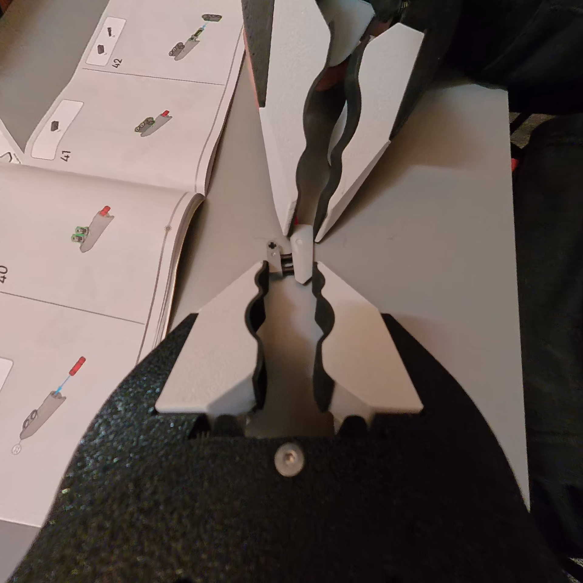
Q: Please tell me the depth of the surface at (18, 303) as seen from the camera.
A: about 14.2 centimeters
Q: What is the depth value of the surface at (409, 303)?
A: about 14.8 centimeters
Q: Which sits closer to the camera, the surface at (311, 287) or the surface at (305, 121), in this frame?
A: the surface at (311, 287)
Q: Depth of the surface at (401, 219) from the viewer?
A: about 16.2 centimeters
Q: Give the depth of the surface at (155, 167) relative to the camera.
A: about 16.6 centimeters
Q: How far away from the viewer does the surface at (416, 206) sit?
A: about 16.5 centimeters
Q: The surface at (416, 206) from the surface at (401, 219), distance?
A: about 1.5 centimeters
